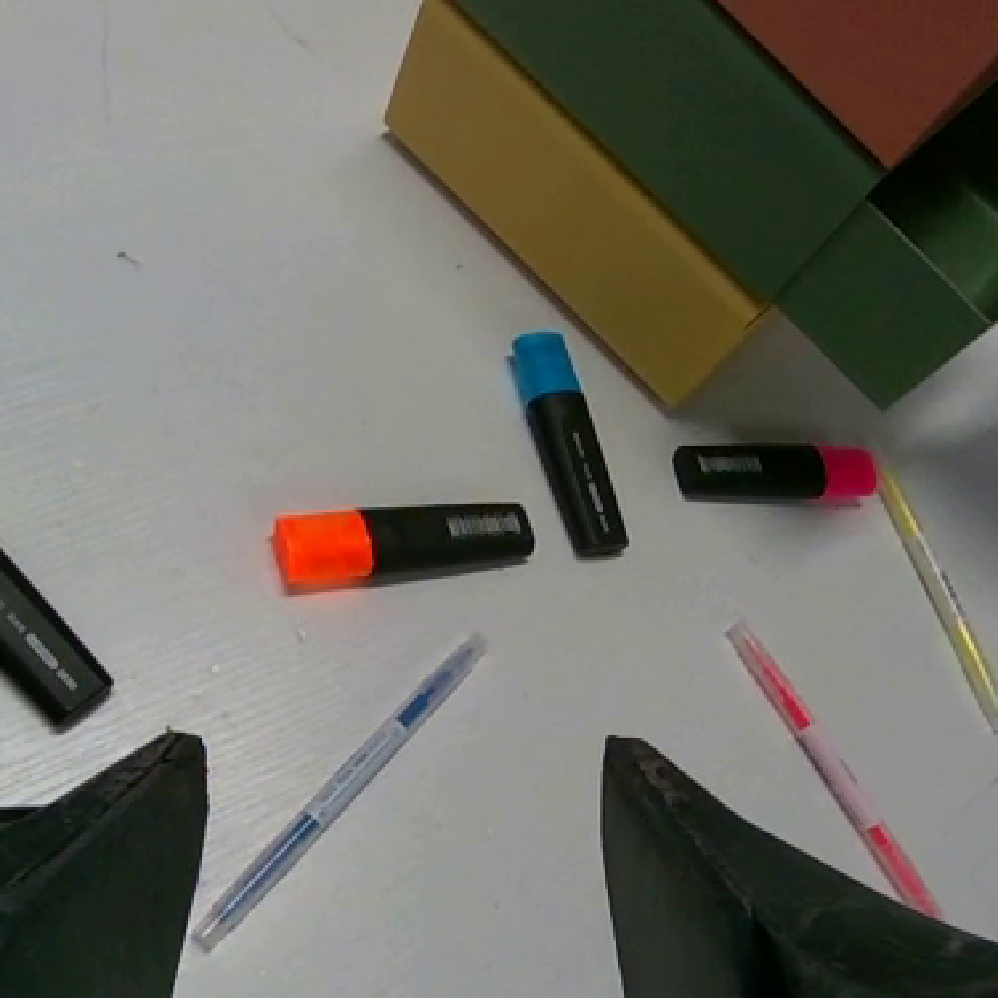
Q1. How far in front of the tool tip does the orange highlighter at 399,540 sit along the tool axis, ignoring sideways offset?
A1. It's 0.200 m.

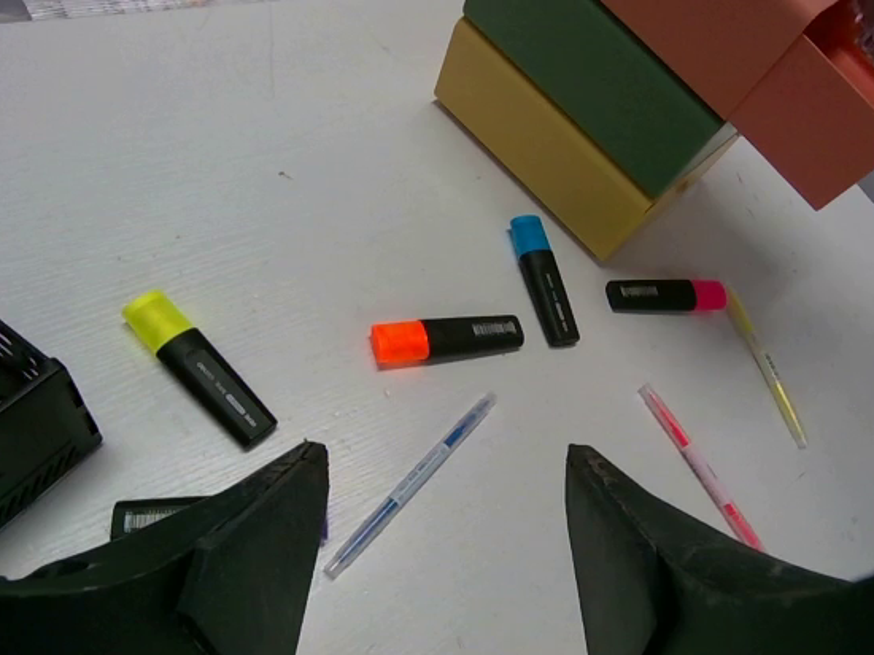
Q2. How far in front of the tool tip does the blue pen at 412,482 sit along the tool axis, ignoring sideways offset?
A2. It's 0.109 m.

